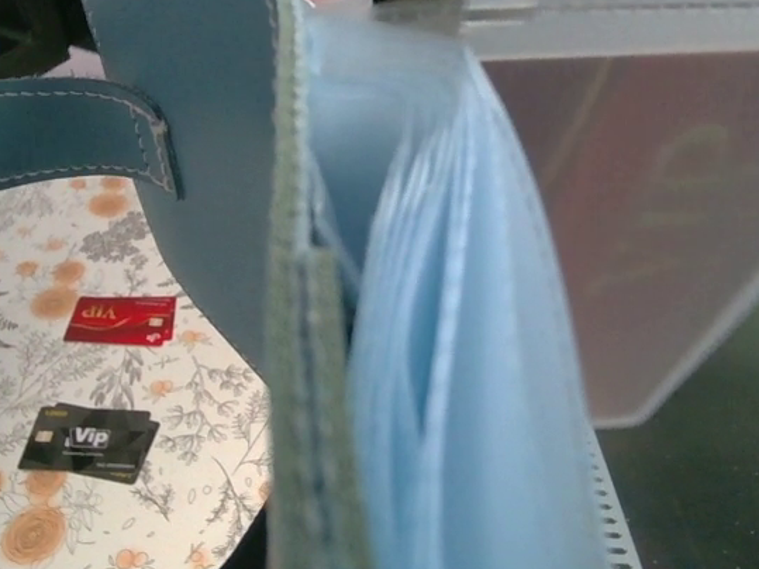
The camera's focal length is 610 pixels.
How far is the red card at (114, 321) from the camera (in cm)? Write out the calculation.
Actual size ~ 9.0 cm
Edge pixels: (71, 321), (173, 321)
Apparent size = 173 - 71 = 102 px
Distance = focal length * actual size / apparent size = 610 * 9.0 / 102 = 53.8 cm
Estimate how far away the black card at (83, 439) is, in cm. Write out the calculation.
Actual size ~ 8.8 cm
Edge pixels: (32, 432), (146, 449)
Apparent size = sqrt((146 - 32)**2 + (449 - 432)**2) = 115 px
Distance = focal length * actual size / apparent size = 610 * 8.8 / 115 = 46.7 cm
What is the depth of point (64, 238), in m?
0.619
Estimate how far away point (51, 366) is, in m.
0.506
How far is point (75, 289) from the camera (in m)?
0.571
